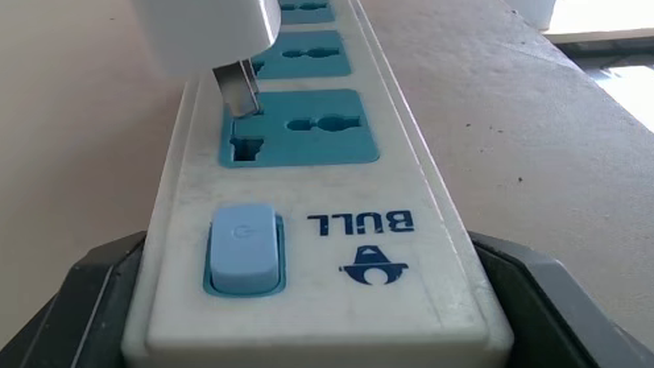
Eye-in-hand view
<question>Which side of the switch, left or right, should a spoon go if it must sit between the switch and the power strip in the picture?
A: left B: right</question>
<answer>B</answer>
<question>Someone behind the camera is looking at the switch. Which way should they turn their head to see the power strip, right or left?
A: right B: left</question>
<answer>A</answer>
